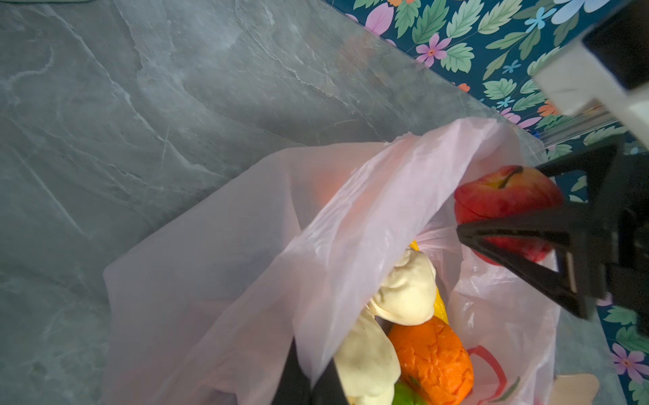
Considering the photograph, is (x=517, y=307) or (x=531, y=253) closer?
(x=531, y=253)

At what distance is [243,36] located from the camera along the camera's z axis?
0.792 ft

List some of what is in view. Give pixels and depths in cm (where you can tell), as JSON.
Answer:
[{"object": "red apple", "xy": [502, 196], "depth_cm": 15.0}, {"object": "bag", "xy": [351, 228]}]

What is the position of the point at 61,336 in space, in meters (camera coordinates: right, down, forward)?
(-0.142, 0.070, 0.128)

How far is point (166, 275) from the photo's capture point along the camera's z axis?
154mm

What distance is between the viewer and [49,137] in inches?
5.85

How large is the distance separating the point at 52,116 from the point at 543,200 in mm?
324

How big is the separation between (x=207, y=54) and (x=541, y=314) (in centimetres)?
36.6

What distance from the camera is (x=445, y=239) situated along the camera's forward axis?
25.4cm

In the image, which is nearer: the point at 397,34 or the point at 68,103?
the point at 68,103

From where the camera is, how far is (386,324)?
20.1cm

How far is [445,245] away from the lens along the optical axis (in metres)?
0.254

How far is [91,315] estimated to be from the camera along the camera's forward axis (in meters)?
0.136

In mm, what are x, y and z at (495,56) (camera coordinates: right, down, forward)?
(347, -262, 427)

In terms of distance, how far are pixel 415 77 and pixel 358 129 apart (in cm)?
19.2

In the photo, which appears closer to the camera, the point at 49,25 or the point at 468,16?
the point at 49,25

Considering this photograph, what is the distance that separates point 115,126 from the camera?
6.58 inches
